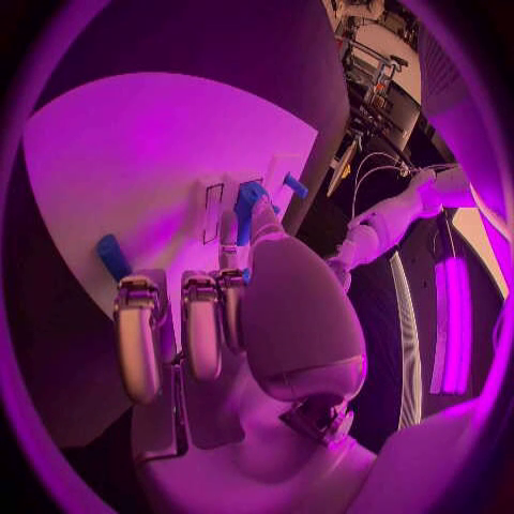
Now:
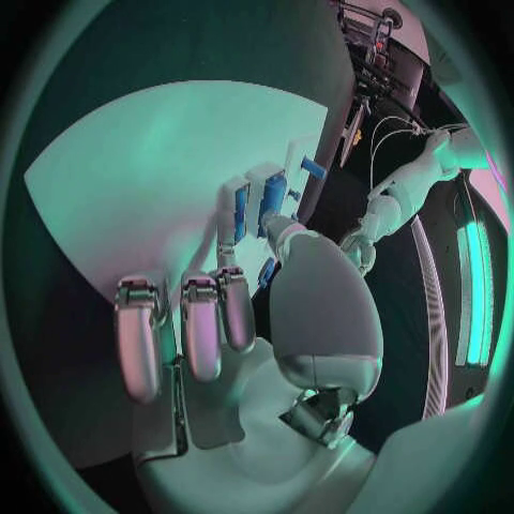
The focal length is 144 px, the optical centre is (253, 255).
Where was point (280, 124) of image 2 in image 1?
[264, 135]
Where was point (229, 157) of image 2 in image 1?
[207, 154]
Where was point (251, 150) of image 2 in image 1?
[230, 152]
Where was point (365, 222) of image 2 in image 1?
[343, 249]
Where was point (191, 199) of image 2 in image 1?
[162, 186]
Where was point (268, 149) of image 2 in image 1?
[249, 156]
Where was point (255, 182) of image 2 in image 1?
[229, 184]
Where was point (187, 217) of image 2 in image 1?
[157, 204]
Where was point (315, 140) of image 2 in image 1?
[301, 161]
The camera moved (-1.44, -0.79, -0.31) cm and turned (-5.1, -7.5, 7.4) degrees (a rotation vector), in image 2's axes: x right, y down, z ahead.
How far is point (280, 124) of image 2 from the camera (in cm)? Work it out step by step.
Same point in image 1: (264, 135)
Lens distortion: too large to triangulate
Depth: about 13.2 cm
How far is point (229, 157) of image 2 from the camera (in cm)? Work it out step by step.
Same point in image 1: (207, 154)
Lens distortion: too large to triangulate
Depth: about 10.5 cm
